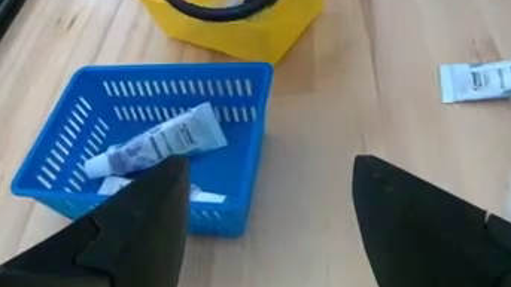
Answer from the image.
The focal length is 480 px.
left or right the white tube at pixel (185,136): left
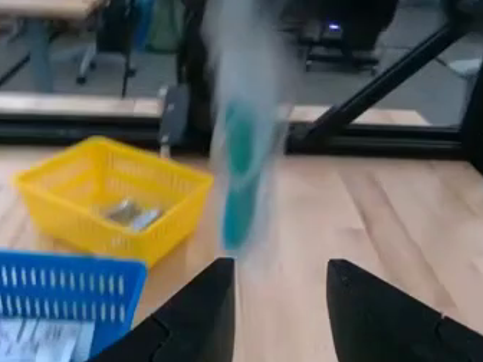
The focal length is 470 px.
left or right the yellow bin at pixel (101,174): left
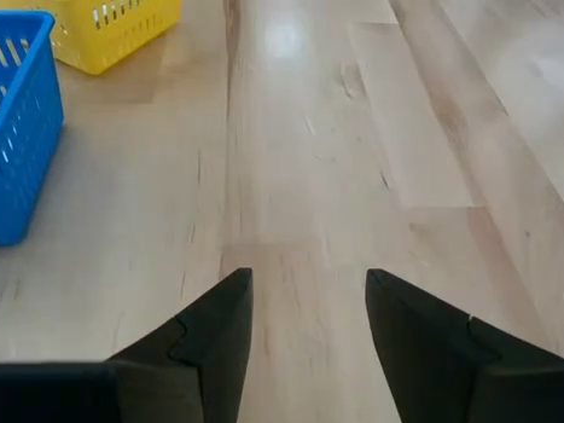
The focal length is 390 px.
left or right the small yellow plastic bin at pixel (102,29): left
